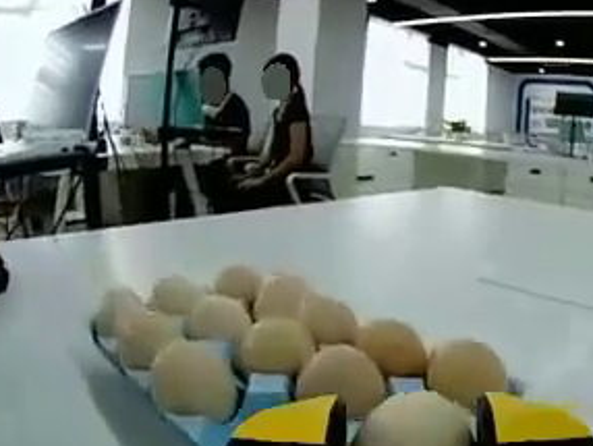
farther one between the spot at pixel (349, 158) and the spot at pixel (523, 413) ... the spot at pixel (349, 158)
sensor-to-spot at pixel (272, 287) distance ... 299mm
camera range to the spot at pixel (450, 299) ... 402mm
the spot at pixel (517, 212) depth value ... 833mm
3D dist the spot at pixel (523, 413) to the spot at pixel (272, 287) ... 222mm
depth at the spot at pixel (208, 175) ... 2381mm
distance camera to the spot at pixel (168, 335) ... 224mm
distance the spot at pixel (168, 335) to the spot at pixel (208, 175) ... 2220mm
